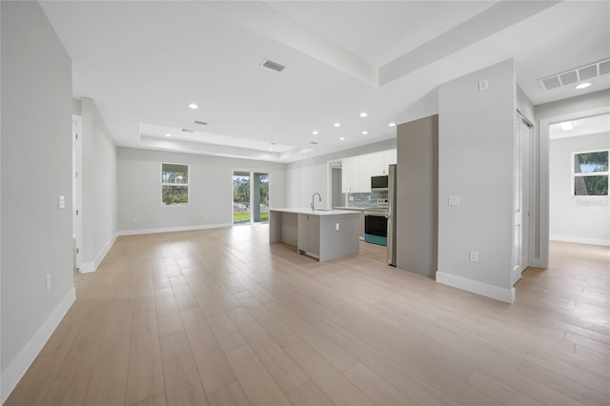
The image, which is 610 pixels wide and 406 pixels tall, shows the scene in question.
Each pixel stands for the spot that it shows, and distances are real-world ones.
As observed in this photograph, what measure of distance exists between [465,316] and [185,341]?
2528 millimetres

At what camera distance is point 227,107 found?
3.94 m

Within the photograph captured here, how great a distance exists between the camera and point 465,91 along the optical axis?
280 centimetres

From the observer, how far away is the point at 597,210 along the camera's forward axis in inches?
208

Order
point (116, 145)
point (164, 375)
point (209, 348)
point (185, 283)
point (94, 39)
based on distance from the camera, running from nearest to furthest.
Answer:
point (164, 375) < point (209, 348) < point (94, 39) < point (185, 283) < point (116, 145)

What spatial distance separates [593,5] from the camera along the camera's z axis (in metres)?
1.82

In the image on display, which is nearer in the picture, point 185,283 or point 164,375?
point 164,375

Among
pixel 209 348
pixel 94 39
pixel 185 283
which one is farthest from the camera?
pixel 185 283

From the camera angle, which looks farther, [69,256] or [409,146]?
[409,146]

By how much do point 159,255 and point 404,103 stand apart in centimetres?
528

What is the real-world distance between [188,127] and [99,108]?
150 cm

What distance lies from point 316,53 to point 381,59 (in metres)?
1.02

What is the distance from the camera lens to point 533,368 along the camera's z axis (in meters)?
1.53

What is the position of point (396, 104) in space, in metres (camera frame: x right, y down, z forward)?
(1.51, -1.64, 3.78)

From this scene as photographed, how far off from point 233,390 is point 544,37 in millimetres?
3900

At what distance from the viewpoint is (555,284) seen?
3029 mm

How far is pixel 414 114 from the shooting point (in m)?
4.28

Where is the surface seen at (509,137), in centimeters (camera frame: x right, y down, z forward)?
(222, -71, 248)

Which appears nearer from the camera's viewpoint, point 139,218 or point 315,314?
point 315,314

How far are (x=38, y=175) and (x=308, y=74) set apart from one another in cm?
274

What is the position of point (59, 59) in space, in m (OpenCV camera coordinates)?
(-2.37, -1.39, 2.21)

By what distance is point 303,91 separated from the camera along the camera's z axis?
333cm

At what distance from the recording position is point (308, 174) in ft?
29.6
